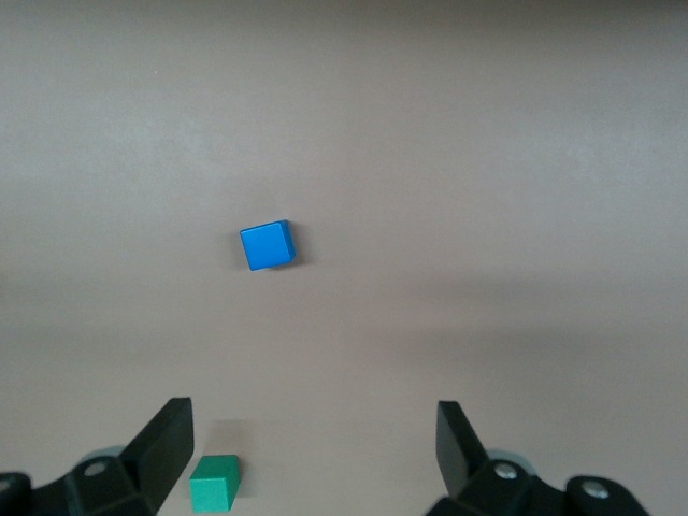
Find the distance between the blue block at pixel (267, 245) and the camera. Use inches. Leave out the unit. 19.0
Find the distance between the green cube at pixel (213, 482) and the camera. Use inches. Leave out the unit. 20.8
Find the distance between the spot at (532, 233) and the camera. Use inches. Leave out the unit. 20.8
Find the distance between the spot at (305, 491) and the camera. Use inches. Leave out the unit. 23.0
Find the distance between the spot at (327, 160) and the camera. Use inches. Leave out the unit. 20.3
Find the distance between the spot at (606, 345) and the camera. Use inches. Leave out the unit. 21.7
